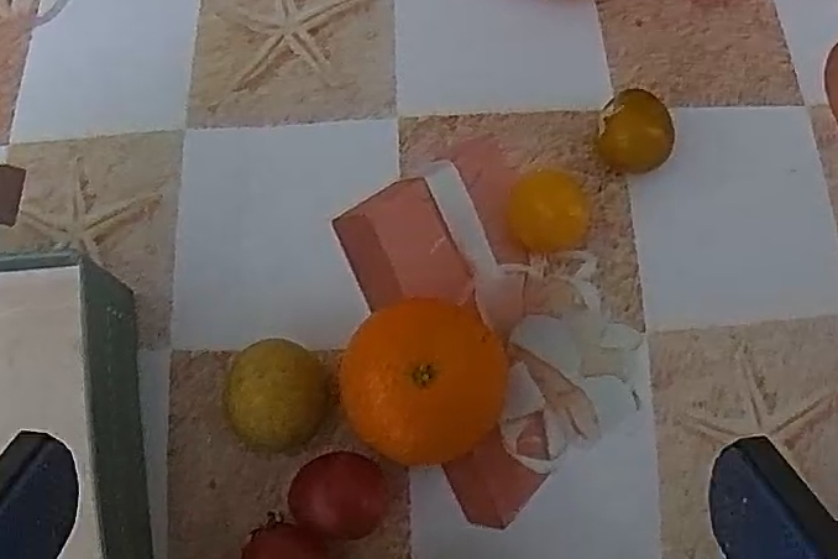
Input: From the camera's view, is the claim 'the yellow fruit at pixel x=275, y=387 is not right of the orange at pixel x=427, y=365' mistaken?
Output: no
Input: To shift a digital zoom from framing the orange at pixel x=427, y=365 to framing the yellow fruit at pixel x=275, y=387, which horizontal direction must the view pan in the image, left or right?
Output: left
